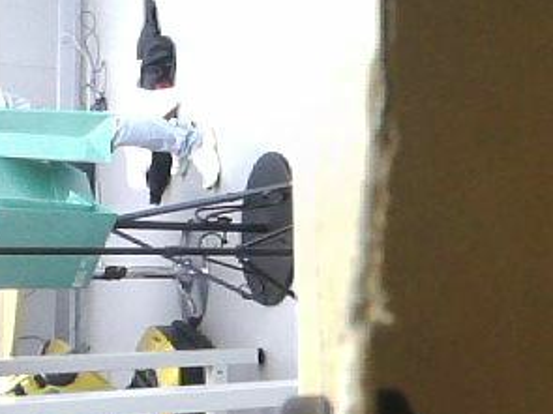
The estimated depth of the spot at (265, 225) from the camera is 275 centimeters.
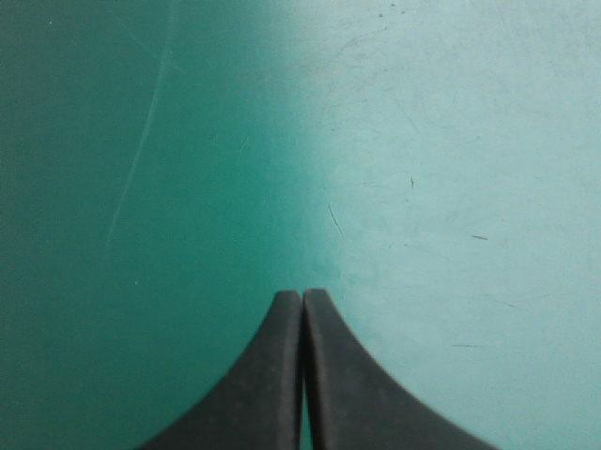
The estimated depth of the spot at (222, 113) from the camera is 33 centimeters.
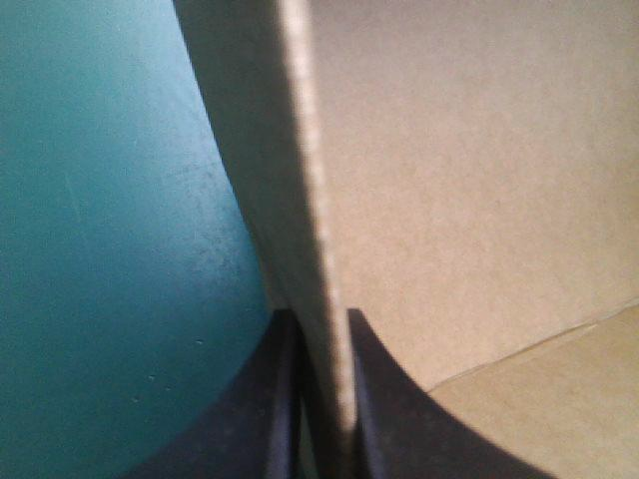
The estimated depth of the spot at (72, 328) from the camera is 27 centimeters.
